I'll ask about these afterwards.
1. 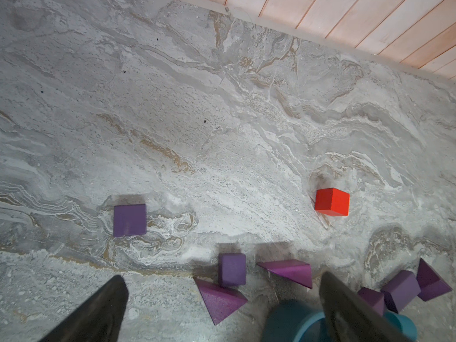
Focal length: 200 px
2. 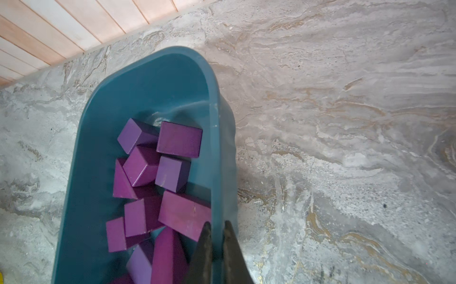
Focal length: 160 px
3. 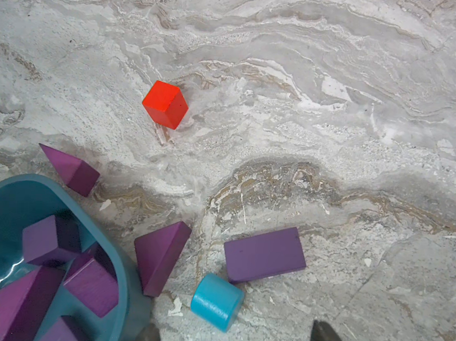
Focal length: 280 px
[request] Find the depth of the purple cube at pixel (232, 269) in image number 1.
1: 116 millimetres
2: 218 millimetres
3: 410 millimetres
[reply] 2
